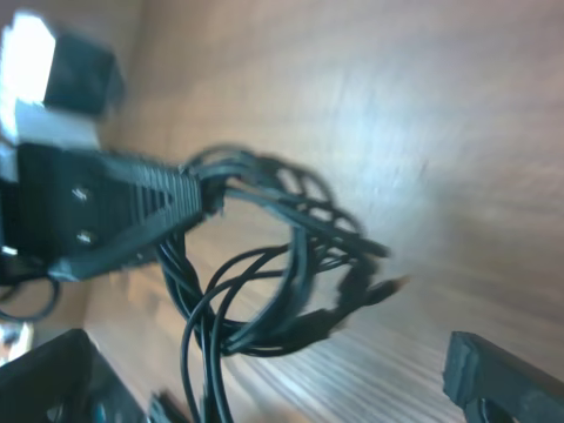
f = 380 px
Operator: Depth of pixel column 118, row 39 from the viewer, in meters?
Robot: Approximately 0.786 meters.
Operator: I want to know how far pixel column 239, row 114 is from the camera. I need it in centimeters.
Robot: Approximately 50.1 centimeters.
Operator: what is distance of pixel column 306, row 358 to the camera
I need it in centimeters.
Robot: Approximately 36.8 centimeters.
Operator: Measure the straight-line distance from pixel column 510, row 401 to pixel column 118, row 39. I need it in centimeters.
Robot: Approximately 90.3 centimeters.
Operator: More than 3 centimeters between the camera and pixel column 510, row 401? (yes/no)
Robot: Yes.
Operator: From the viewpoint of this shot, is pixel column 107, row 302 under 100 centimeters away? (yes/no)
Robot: Yes.
